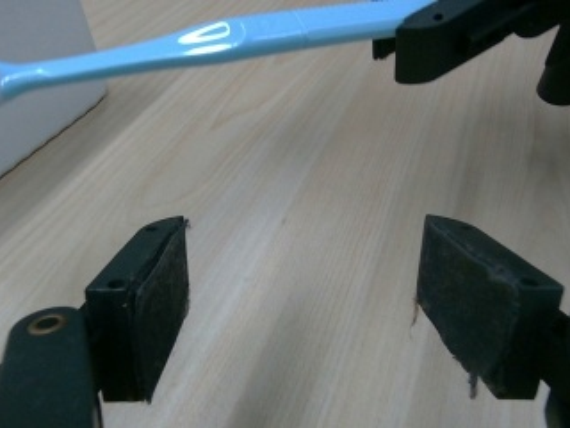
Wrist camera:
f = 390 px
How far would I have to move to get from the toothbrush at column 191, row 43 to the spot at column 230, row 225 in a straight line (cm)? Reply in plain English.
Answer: Straight line: 11.2 cm.
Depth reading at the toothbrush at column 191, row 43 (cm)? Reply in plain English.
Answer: Looks like 9.6 cm.
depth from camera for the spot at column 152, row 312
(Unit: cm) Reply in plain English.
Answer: The depth is 7.3 cm.
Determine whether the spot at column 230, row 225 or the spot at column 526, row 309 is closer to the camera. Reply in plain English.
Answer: The spot at column 526, row 309, by the look of it.
